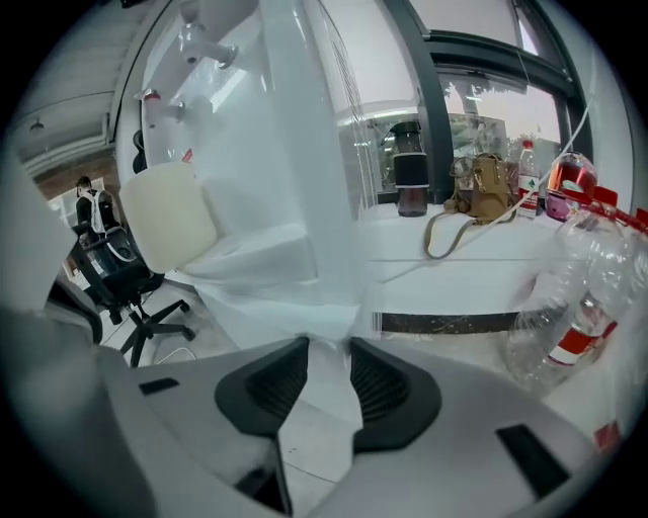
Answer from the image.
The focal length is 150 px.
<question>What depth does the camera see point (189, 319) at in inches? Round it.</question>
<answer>30 inches</answer>
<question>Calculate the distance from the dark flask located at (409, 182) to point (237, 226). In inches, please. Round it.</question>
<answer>16 inches</answer>
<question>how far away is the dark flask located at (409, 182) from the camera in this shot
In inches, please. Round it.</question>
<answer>13 inches</answer>
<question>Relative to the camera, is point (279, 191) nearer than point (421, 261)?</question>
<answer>Yes</answer>
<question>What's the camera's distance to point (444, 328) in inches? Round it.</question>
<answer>16 inches</answer>
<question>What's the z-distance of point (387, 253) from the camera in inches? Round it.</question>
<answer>15 inches</answer>
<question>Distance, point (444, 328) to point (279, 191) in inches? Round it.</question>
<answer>23 inches</answer>
